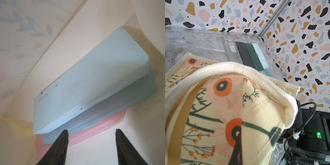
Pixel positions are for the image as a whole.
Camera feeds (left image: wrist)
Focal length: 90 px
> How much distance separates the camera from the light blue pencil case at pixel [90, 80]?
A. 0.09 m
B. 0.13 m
B.
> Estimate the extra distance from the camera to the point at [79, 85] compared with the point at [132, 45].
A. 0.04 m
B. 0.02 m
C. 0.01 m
A.
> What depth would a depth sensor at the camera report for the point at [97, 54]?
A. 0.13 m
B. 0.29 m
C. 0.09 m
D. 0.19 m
A.
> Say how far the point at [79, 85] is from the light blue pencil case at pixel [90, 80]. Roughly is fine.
0.02 m
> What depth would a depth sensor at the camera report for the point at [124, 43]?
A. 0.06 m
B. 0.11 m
B.
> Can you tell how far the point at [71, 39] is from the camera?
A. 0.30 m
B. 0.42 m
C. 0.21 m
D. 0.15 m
D.
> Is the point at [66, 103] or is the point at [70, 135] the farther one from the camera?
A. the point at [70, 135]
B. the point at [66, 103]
A.
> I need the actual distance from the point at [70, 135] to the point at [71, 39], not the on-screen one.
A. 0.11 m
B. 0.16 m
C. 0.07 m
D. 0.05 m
B.
